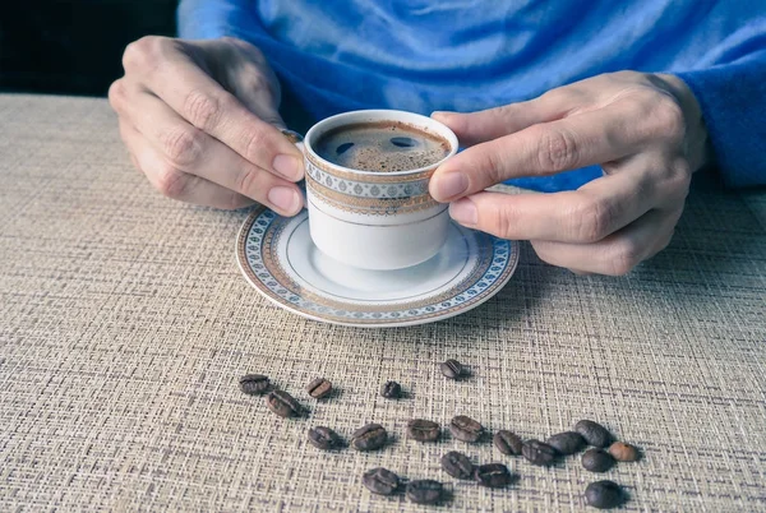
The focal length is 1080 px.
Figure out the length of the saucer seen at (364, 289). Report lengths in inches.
4.4 in.
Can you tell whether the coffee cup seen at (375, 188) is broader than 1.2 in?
Yep.
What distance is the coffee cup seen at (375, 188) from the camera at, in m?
0.430 m.
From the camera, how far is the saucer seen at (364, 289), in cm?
45.4 cm.
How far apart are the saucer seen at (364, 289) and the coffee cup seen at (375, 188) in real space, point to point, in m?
0.048 m.
